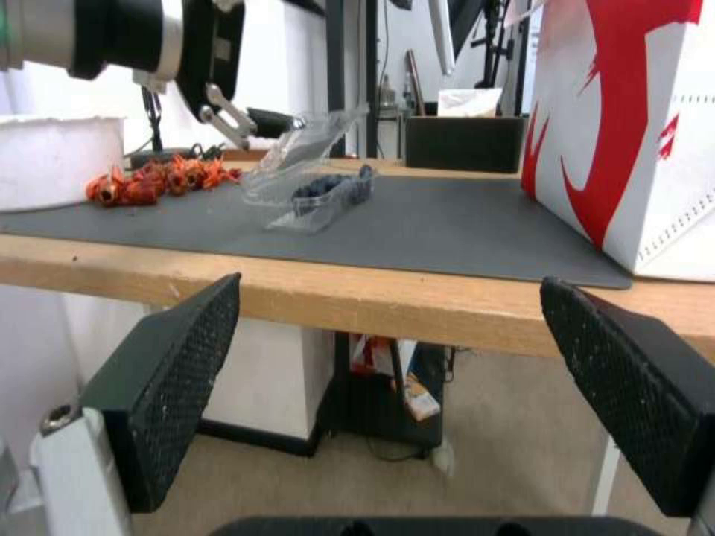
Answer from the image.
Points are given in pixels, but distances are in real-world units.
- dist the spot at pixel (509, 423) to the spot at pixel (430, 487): 397 mm
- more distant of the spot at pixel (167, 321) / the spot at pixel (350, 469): The spot at pixel (350, 469)
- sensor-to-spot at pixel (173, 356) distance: 81 mm
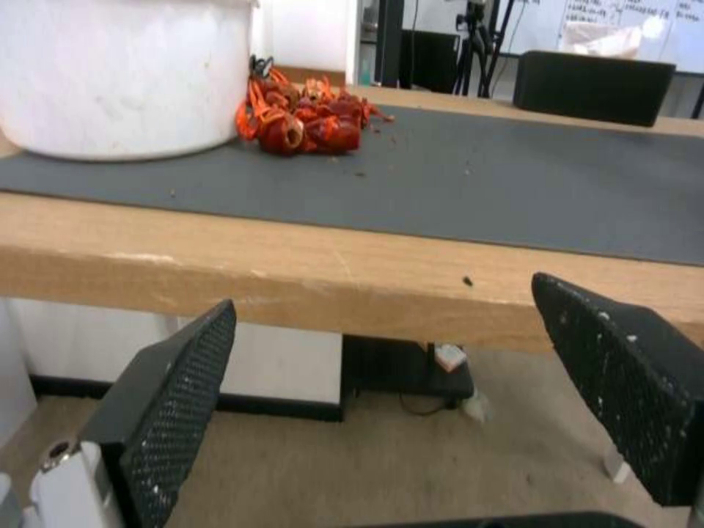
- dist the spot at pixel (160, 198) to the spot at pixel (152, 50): 79 mm
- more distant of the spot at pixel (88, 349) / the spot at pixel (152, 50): The spot at pixel (88, 349)
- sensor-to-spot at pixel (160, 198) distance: 219 mm
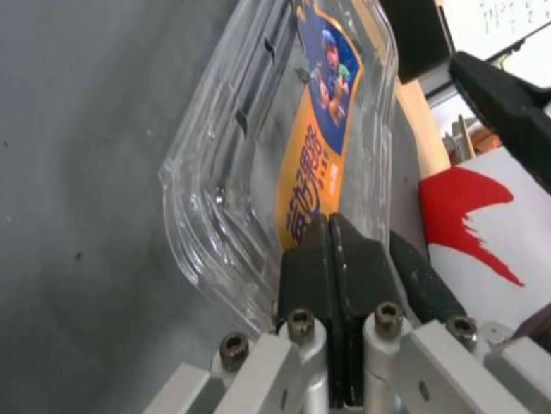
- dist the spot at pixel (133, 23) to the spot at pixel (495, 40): 3113 mm
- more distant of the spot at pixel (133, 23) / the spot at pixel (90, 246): The spot at pixel (133, 23)
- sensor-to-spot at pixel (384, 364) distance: 86 mm
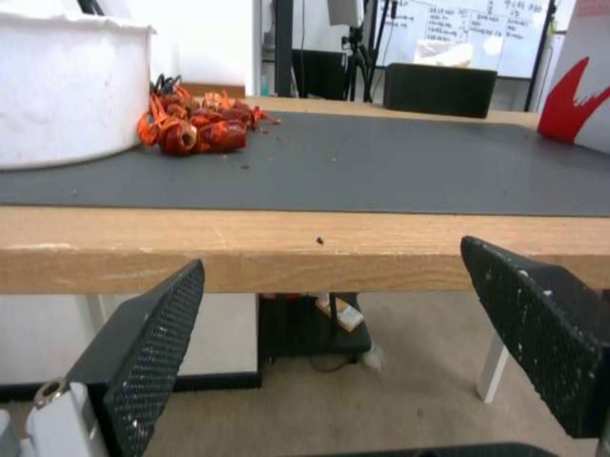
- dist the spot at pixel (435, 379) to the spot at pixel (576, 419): 1241 mm
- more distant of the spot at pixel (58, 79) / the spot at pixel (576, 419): The spot at pixel (58, 79)
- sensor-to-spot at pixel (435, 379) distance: 1165 mm
